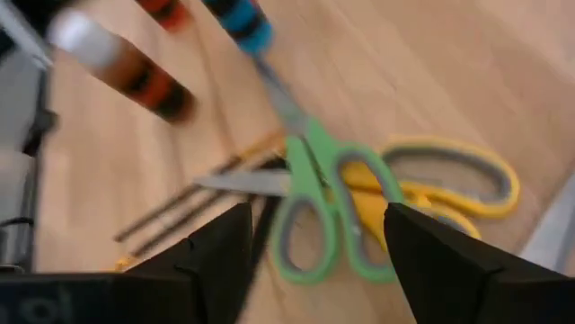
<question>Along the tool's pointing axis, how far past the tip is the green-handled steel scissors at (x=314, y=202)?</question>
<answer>Around 2.0 inches to go.</answer>
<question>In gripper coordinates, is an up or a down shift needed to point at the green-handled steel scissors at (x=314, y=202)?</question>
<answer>Shift down.</answer>
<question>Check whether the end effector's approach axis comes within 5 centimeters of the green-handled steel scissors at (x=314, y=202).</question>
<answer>Yes</answer>
